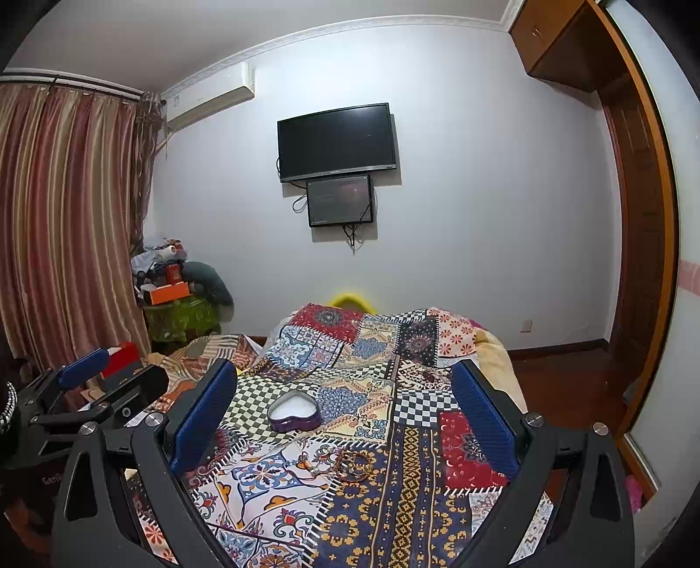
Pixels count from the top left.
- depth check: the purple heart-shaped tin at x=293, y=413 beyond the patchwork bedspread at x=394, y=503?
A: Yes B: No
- A
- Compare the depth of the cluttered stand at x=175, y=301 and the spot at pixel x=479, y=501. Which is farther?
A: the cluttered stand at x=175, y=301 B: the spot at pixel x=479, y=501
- A
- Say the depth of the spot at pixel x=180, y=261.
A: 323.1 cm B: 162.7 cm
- B
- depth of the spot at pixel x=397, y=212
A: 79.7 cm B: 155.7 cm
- B
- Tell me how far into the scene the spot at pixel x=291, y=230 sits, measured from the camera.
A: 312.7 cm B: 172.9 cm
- B
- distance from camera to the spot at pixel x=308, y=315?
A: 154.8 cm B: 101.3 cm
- B
